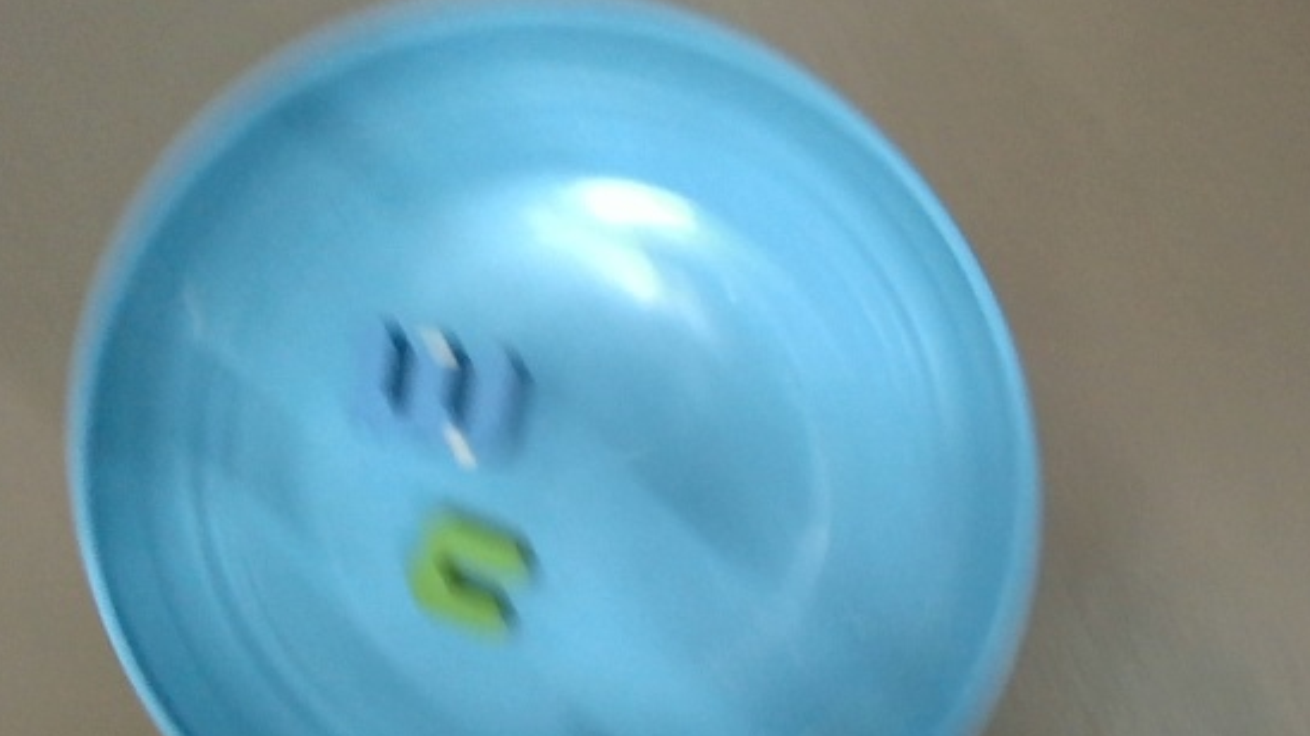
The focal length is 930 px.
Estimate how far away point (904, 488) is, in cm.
20.2
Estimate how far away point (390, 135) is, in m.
0.191
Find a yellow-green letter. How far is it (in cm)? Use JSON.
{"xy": [436, 574], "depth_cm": 20.9}
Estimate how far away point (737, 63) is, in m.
0.177
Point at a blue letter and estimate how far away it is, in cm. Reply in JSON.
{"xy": [443, 385], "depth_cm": 20.5}
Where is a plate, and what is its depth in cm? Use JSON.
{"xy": [735, 586], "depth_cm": 21.4}
